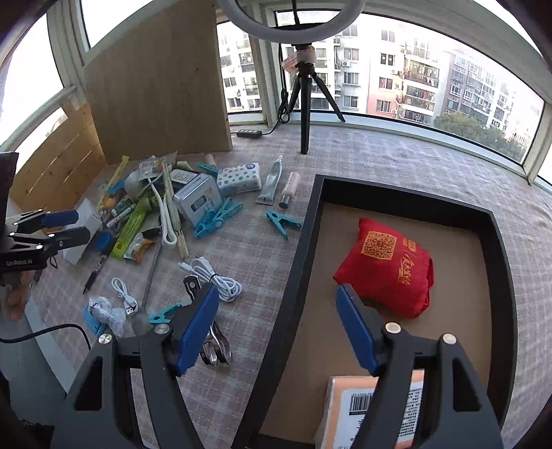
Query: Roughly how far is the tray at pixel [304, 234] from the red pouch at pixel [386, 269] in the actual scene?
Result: 99 millimeters
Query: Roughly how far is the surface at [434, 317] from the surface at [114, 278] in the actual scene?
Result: 483 millimeters
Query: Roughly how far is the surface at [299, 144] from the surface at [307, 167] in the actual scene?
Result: 87 millimeters
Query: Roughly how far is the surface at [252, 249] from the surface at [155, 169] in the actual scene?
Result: 253 millimeters
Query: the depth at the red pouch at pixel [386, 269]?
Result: 198 millimeters
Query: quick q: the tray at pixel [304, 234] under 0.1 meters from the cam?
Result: nope
